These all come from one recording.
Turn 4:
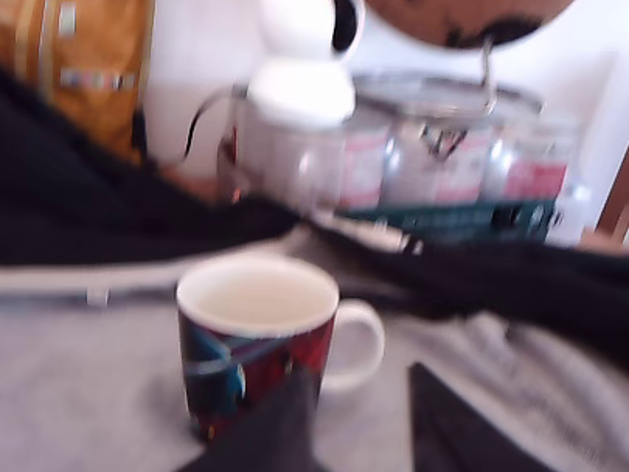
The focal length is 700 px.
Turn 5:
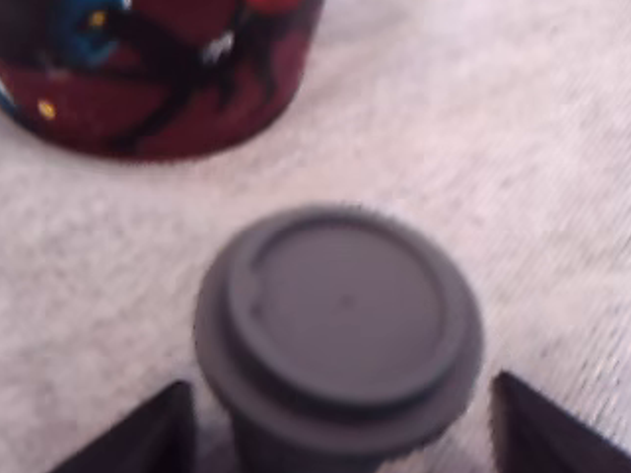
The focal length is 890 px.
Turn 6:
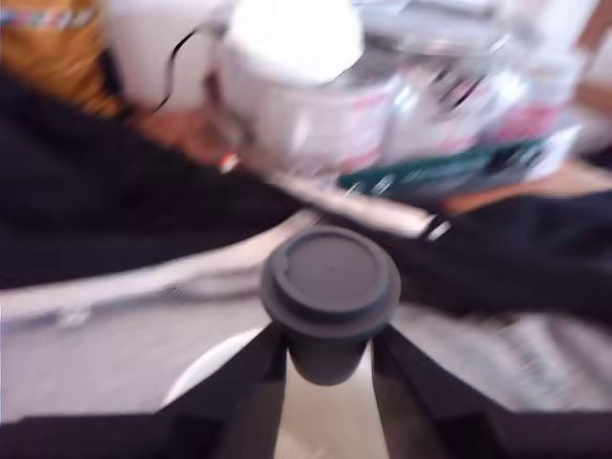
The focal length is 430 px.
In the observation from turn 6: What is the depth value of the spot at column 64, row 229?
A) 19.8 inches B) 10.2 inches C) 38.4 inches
B
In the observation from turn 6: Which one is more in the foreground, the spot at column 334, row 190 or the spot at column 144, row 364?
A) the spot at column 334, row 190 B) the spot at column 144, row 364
B
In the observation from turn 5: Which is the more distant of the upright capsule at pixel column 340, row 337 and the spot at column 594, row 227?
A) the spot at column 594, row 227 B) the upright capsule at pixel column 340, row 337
A
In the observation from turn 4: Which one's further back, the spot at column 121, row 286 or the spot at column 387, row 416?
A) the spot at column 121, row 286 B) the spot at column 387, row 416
A
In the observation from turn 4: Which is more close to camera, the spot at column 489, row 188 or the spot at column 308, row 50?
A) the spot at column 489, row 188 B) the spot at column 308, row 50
B
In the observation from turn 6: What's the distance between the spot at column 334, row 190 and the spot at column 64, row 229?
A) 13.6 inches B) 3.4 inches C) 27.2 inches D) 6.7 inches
D
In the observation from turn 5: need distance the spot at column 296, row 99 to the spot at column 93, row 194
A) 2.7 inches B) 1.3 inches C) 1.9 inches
C
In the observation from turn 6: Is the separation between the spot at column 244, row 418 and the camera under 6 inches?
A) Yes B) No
A
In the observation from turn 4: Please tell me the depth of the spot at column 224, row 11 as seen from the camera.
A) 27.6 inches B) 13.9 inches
A
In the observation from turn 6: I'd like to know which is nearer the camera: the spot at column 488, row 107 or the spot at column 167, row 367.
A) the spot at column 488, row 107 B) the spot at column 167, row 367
B
